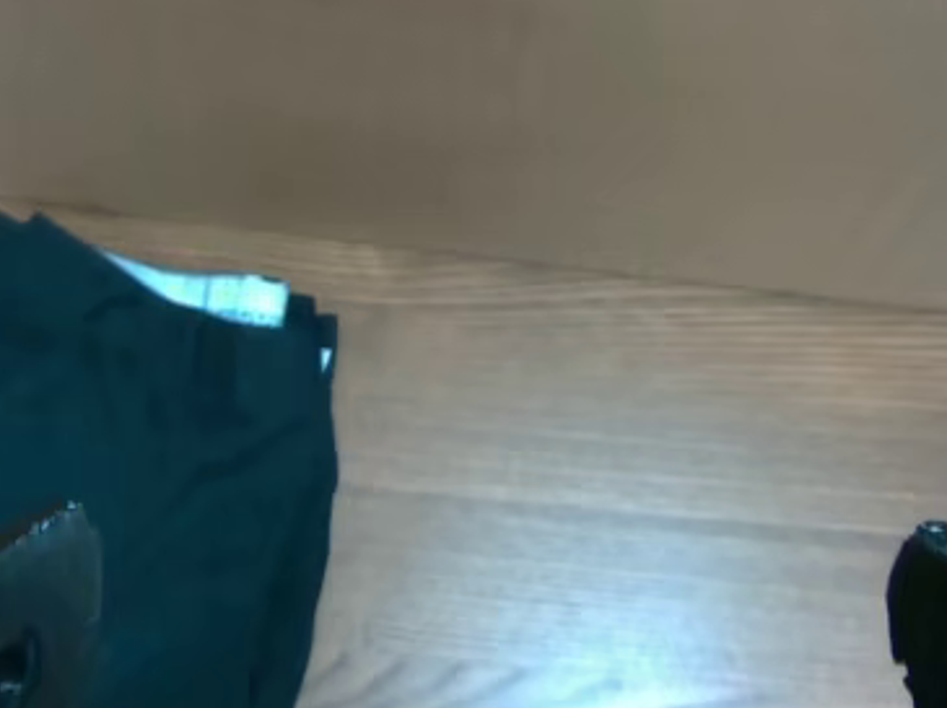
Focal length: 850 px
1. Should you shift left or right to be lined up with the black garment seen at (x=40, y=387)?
Left for the black garment seen at (x=40, y=387).
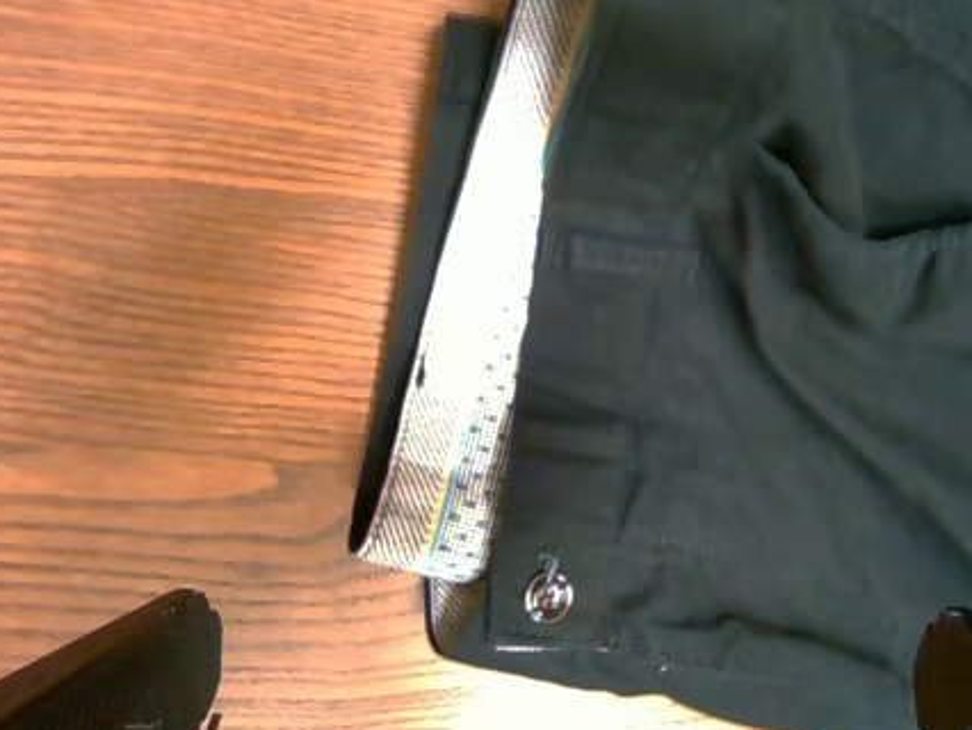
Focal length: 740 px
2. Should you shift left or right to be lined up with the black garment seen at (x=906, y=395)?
Right for the black garment seen at (x=906, y=395).
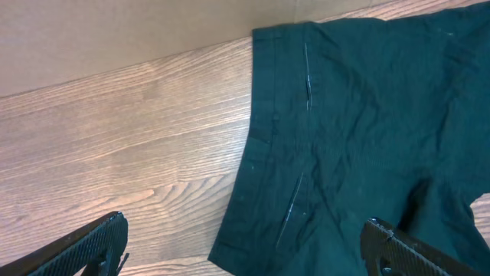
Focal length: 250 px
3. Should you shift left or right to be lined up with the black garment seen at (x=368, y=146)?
Right for the black garment seen at (x=368, y=146).
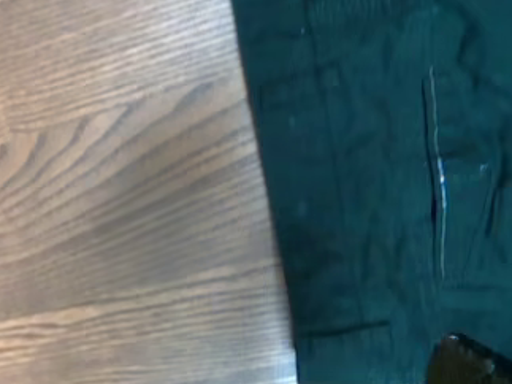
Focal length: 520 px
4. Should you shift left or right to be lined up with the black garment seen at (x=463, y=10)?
Right for the black garment seen at (x=463, y=10).
